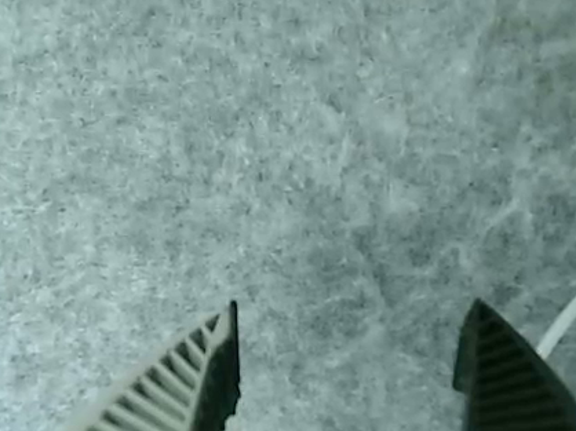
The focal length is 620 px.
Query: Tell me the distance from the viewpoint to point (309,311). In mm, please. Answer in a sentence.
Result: The camera is separated from point (309,311) by 151 mm.
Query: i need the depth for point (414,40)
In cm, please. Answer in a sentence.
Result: Along the camera's viewing axis, point (414,40) is 15.2 cm out.
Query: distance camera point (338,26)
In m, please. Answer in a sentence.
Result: Seen from the camera, point (338,26) lies at a depth of 0.154 m.
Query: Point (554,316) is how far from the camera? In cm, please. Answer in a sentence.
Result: Measured from the camera, point (554,316) is 14.5 cm away.
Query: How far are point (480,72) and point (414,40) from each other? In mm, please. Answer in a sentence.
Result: The direct distance between point (480,72) and point (414,40) works out to 18 mm.
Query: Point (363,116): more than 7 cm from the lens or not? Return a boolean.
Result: True
